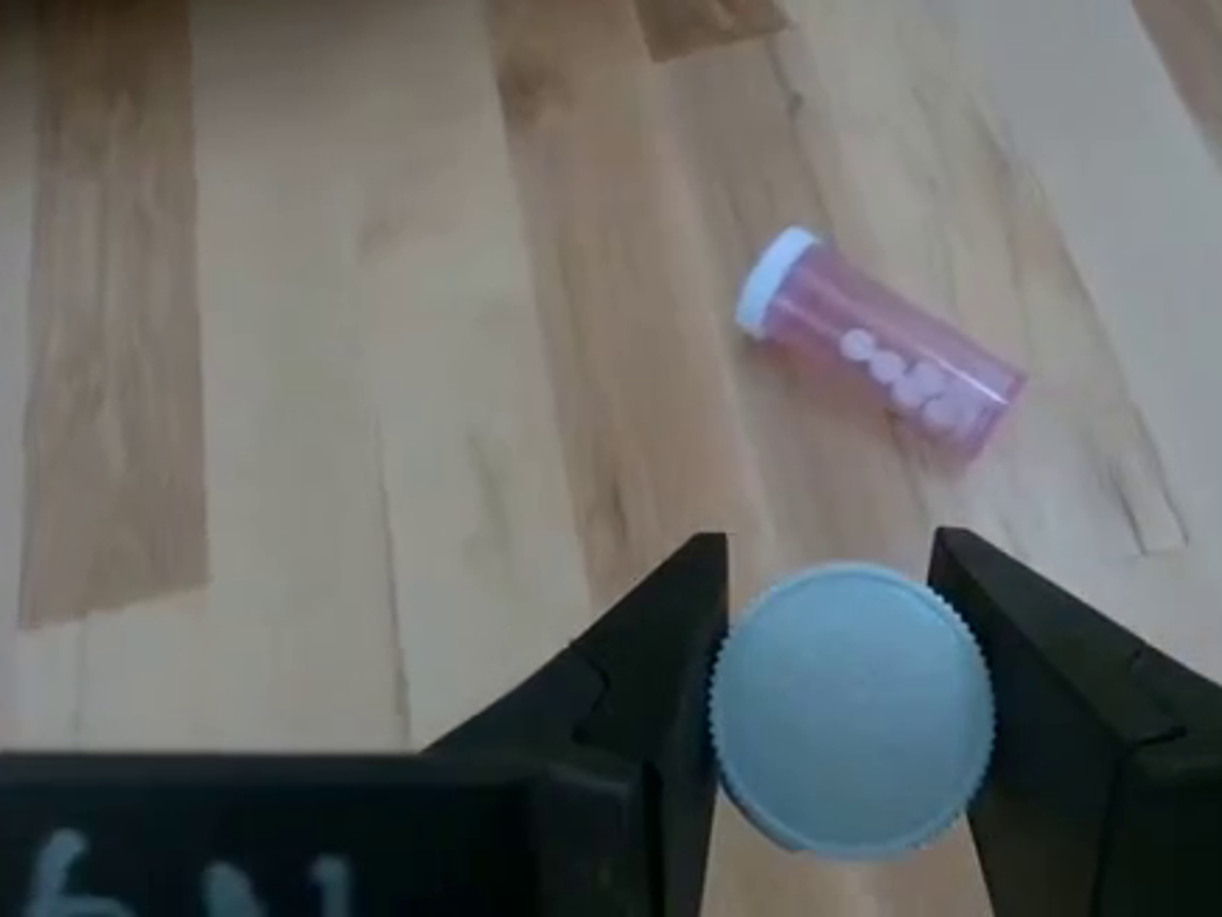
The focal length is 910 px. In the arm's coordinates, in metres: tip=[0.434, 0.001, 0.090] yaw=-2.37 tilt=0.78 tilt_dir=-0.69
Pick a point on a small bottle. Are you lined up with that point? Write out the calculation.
Small bottle: pixel (850, 708)
Spot straight below the gripper: (836, 677)
Offset right in the picture ≈ 0.002 m
Offset up in the picture ≈ -0.018 m
Picture right, in the arm's axes = (cos(yaw), sin(yaw)) = (cos(-2.37), sin(-2.37)) = (-0.717, -0.697)
Picture up, in the arm's axes = (-sin(yaw), cos(yaw)) = (0.697, -0.717)
Move = offset right · picture right + offset up · picture up = 0.002 · (-0.717, -0.697) + (-0.018) · (0.697, -0.717) = (-0.014, 0.012) m
New position = tip + move = (0.434, 0.001) + (-0.014, 0.012) = (0.420, 0.013) m
Distance to move = √((-0.014)² + 0.012²) = 0.018 m
Lined up (within 0.02 m)? 0.018 < 0.02, so yes
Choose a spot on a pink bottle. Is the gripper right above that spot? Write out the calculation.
Pink bottle: pixel (881, 354)
Spot straight below the gripper: (836, 677)
Offset right in the picture ≈ 0.013 m
Offset up in the picture ≈ 0.069 m
Picture right, in the arm's axes = (cos(yaw), sin(yaw)) = (cos(-2.37), sin(-2.37)) = (-0.717, -0.697)
Picture up, in the arm's axes = (-sin(yaw), cos(yaw)) = (0.697, -0.717)
Move = offset right · picture right + offset up · picture up = 0.013 · (-0.717, -0.697) + 0.069 · (0.697, -0.717) = (0.039, -0.059) m
New position = tip + move = (0.434, 0.001) + (0.039, -0.059) = (0.473, -0.058) m
Distance to move = √(0.039² + (-0.059)²) = 0.071 m
Lined up (within 0.02 m)? 0.071 ≥ 0.02, so no
